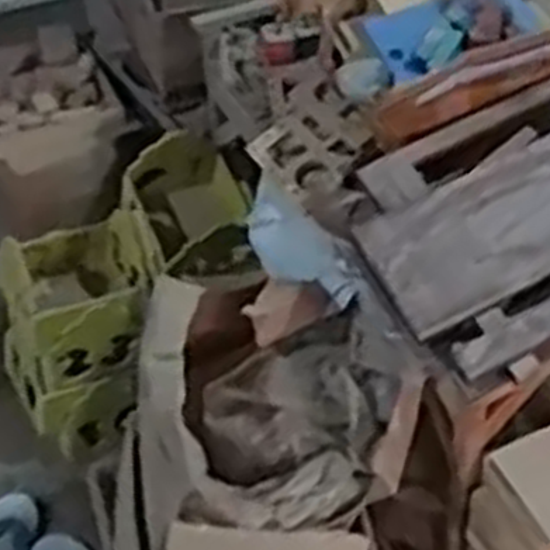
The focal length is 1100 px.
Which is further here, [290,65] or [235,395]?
[290,65]

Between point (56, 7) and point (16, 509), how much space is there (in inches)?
35.06

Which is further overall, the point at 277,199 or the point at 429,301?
the point at 277,199

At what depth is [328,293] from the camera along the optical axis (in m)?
1.329

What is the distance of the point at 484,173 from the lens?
47.02 inches

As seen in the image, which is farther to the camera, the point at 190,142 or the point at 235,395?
the point at 190,142

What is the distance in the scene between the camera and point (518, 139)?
1.246m

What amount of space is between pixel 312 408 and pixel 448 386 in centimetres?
17.6

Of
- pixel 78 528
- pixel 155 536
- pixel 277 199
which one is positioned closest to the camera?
pixel 155 536

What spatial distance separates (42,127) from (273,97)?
17.90 inches

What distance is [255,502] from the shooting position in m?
1.248

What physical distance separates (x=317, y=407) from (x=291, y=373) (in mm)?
49

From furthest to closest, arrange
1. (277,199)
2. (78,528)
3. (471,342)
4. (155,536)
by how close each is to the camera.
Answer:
(78,528) > (277,199) > (155,536) > (471,342)

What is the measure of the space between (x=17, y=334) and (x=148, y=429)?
0.673 m

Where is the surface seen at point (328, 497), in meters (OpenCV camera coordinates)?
(0.060, 0.244, 1.236)

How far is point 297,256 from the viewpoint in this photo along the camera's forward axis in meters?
1.433

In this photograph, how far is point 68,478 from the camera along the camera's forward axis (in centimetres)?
177.6

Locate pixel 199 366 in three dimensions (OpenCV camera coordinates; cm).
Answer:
(-8.9, 10.8, 134.9)

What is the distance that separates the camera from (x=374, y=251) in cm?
116.5

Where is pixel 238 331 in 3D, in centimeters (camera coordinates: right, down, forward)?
(-4.1, 6.5, 131.2)

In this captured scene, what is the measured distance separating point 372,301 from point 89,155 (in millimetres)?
725

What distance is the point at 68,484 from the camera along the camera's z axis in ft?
5.787

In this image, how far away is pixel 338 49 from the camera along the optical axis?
1351mm
